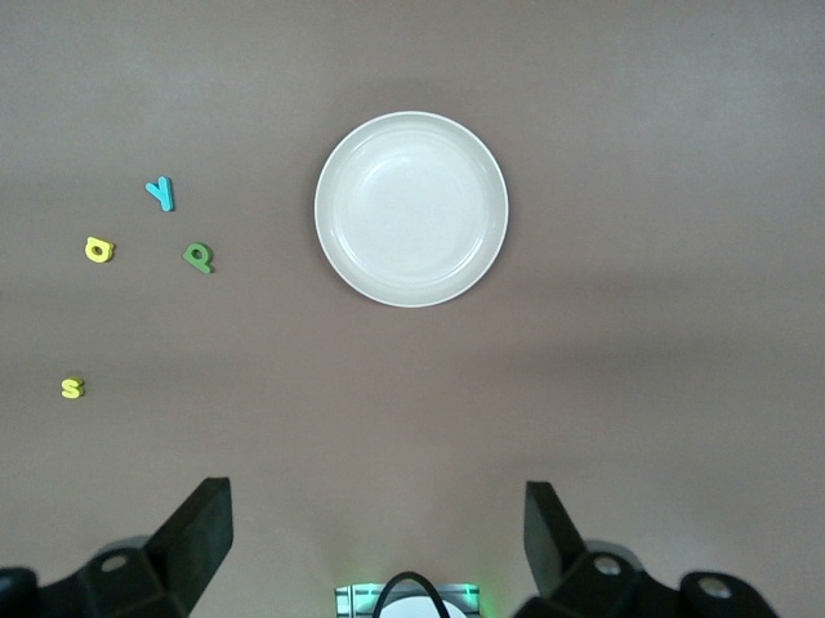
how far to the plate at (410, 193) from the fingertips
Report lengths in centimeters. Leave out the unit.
40.3
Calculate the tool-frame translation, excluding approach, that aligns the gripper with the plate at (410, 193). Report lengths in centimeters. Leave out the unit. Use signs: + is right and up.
(0.9, 14.0)
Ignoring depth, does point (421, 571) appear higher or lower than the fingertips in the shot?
lower
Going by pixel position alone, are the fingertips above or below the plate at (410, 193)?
below
